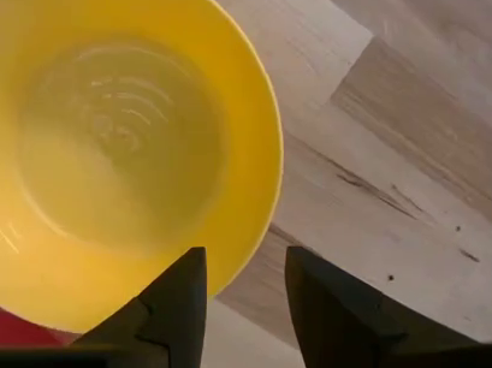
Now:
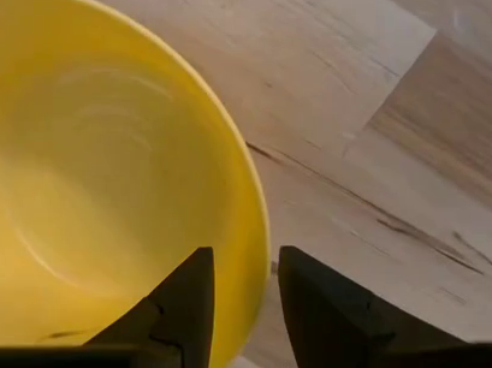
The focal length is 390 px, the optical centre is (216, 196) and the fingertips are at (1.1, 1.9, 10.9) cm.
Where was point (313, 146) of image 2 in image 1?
[290, 115]
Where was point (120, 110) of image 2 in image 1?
[135, 77]
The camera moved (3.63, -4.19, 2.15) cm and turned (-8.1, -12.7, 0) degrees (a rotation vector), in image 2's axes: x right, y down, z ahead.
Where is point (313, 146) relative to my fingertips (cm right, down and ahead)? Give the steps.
Same point in image 1: (290, 115)
Lens distortion: small
Without the rotation = (290, 115) rotated by (8.1, 12.7, 0) degrees = (391, 47)
Disparity in y = 47 − 146 = -99 px
Pixels from centre = 47 − 196 = -149 px
Depth = (focal length × move down − pixels from centre × move ahead) ÷ disparity = (390 × (-4.19) − (-149) × 2.15) ÷ (-99) = (-1634.1 − (-320.35)) ÷ (-99) = -1313.75 ÷ (-99) = 13.3 cm
Right of the camera = (x − centre x) × depth ÷ focal length = (313 − 216) × 13.3 ÷ 390 = 3.3 cm
Down from the camera = (y − centre y) × depth ÷ focal length = (146 − 196) × 13.3 ÷ 390 = -1.7 cm
Offset = (right, down, depth) − fingertips = (3.3, -1.7, 13.3) − (1.1, 1.9, 10.9) = (2.2, -3.6, 2.4) cm
Between the fingers? no
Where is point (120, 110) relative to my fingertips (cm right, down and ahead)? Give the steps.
Same point in image 1: (135, 77)
Lens distortion: small
Without the rotation = (135, 77) rotated by (8.1, 12.7, 0) degrees = (221, 17)
Disparity in x = 221 − 120 = 101 px
Pixels from centre = 221 − 216 = 5 px
Depth = (focal length × move right − pixels from centre × move ahead) ÷ disparity = (390 × 3.63 − 5 × 2.15) ÷ 101 = (1415.7 − 10.75) ÷ 101 = 1404.95 ÷ 101 = 13.9 cm
Right of the camera = (x − centre x) × depth ÷ focal length = (120 − 216) × 13.9 ÷ 390 = -3.4 cm
Down from the camera = (y − centre y) × depth ÷ focal length = (110 − 196) × 13.9 ÷ 390 = -3.1 cm
Offset = (right, down, depth) − fingertips = (-3.4, -3.1, 13.9) − (1.1, 1.9, 10.9) = (-4.5, -5.0, 3.0) cm
Between the fingers? no
